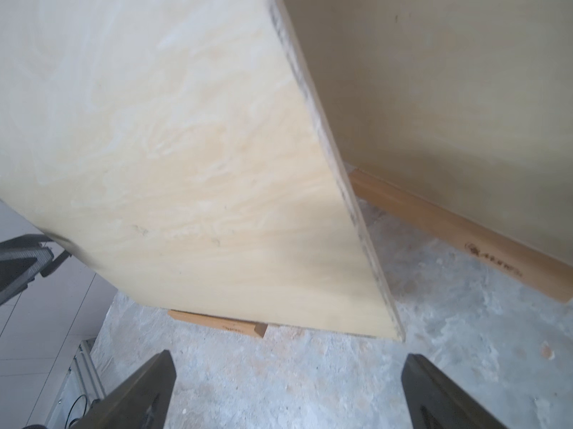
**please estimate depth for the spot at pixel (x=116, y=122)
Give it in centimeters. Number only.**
13.8

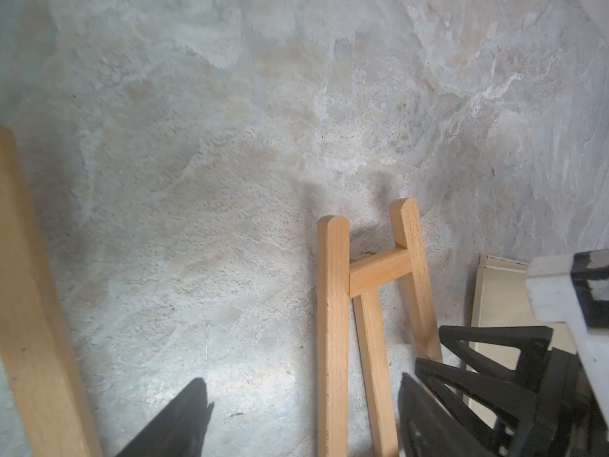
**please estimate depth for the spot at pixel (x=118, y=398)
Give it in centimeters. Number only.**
14.0

